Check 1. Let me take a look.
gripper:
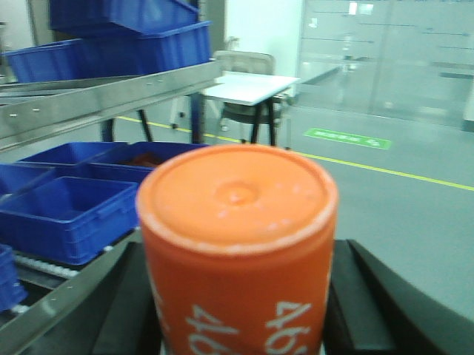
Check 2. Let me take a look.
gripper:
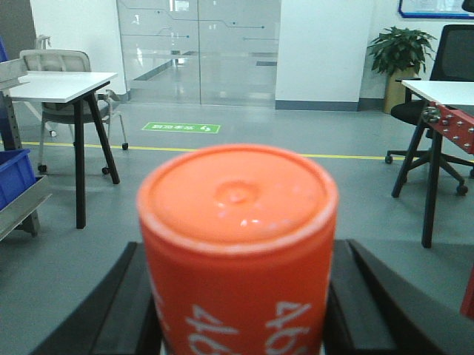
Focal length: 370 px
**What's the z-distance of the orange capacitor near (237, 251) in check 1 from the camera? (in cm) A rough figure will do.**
About 7 centimeters

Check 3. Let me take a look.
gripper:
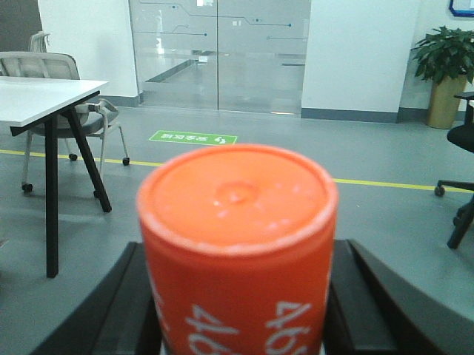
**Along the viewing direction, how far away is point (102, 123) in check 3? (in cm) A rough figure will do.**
About 229 centimeters

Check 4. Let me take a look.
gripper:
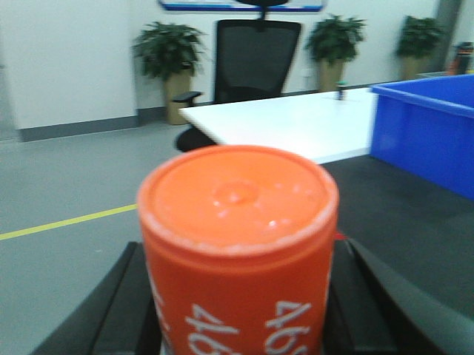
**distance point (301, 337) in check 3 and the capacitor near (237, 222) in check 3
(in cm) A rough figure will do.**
About 3 centimeters

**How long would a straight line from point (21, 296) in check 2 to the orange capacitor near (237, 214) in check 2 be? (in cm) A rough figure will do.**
About 182 centimeters

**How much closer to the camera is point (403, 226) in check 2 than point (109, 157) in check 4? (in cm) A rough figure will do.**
84 centimeters

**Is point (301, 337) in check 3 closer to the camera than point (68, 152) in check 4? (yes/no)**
Yes

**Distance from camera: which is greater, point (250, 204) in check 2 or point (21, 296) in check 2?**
Point (21, 296) in check 2

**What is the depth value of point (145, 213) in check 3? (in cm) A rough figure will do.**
About 8 centimeters

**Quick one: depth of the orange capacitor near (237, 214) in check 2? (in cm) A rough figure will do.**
About 7 centimeters

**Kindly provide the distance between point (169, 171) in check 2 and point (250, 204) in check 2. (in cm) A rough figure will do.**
About 2 centimeters

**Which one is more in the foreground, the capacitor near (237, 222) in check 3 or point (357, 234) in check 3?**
The capacitor near (237, 222) in check 3

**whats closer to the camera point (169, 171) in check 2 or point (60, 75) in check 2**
Point (169, 171) in check 2

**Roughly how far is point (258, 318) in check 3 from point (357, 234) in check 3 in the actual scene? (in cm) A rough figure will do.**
About 203 centimeters

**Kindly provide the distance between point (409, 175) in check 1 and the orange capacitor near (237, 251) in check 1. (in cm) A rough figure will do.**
About 393 centimeters

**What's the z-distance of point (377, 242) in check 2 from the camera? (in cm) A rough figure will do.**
About 193 centimeters

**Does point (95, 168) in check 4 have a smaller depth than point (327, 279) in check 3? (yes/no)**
No

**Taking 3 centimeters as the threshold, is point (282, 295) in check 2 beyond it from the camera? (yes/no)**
Yes

